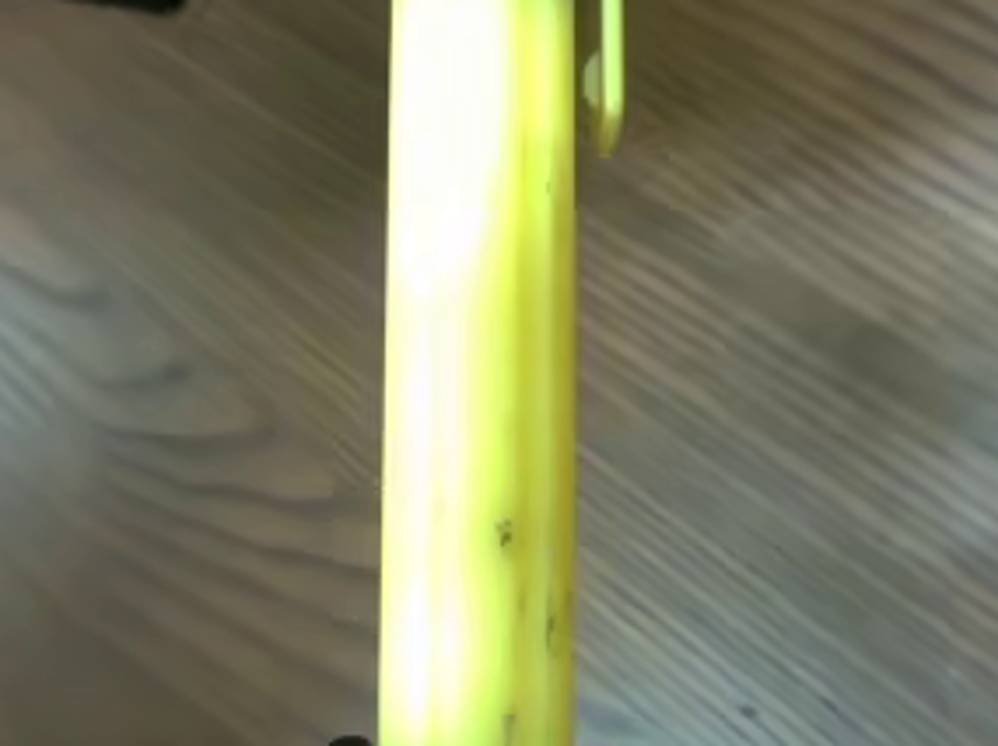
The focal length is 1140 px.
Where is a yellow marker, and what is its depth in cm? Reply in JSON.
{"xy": [481, 288], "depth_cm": 8.0}
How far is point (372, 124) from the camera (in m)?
0.262
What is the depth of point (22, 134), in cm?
31.9
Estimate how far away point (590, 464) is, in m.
0.235
